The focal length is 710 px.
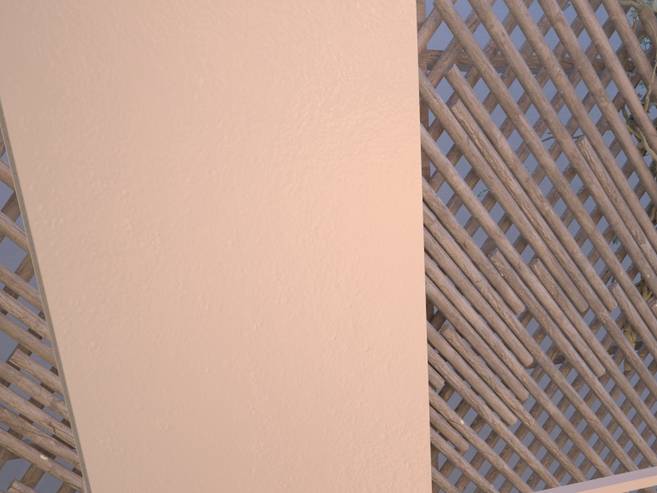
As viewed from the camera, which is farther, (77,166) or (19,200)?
(19,200)

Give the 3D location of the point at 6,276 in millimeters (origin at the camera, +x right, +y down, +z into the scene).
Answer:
(-634, 61, 1520)

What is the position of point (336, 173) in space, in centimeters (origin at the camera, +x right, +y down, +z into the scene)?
(0, -2, 31)

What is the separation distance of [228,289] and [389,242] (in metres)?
0.07

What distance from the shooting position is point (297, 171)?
0.30m

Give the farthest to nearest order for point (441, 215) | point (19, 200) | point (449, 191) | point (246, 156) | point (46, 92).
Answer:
point (449, 191)
point (441, 215)
point (19, 200)
point (246, 156)
point (46, 92)

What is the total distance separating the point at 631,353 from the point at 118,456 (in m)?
2.27

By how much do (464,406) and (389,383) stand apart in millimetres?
1835

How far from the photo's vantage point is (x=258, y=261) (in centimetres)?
29

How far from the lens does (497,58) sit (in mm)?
2189

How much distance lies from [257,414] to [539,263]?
1.93 metres

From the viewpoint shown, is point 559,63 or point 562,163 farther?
point 562,163

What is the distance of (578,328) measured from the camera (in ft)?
7.18

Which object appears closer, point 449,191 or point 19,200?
point 19,200

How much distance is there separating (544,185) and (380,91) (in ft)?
12.2

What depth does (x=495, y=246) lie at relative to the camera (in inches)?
83.6

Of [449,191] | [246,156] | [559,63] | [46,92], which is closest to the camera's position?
[46,92]

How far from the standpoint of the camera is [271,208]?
0.97 ft

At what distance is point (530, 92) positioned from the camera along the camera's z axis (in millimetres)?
2109

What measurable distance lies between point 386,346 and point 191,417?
9 cm

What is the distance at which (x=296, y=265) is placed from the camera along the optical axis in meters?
0.30

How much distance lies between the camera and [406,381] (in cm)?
31

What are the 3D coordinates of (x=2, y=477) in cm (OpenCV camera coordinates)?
(-140, 92, 295)
